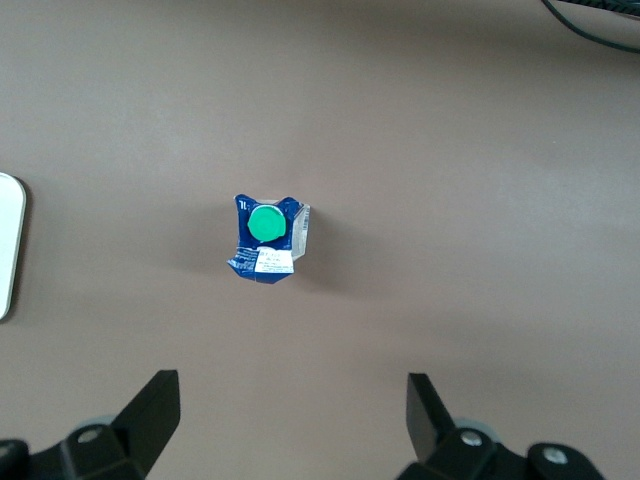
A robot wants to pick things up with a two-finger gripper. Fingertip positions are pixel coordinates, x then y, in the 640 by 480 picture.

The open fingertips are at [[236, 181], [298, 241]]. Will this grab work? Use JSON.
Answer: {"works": false, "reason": "slips"}

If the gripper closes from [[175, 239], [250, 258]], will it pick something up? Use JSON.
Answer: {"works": false, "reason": "finger_hits_object"}

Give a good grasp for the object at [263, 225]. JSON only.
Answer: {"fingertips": [[231, 236], [305, 240]]}

